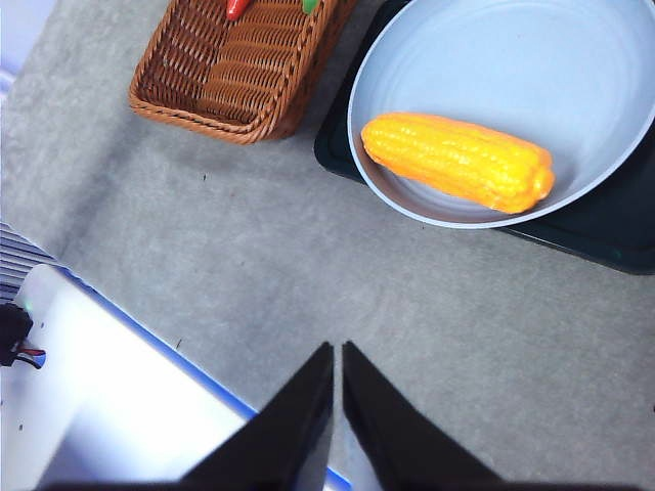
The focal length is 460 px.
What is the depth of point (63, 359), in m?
0.465
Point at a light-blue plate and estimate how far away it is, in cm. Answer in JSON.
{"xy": [511, 62], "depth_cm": 32.7}
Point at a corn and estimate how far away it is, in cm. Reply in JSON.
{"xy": [457, 160], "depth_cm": 28.0}
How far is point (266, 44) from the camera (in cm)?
45.3
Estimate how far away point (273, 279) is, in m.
0.378
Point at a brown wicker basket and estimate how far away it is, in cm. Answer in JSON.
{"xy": [241, 73], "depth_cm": 46.0}
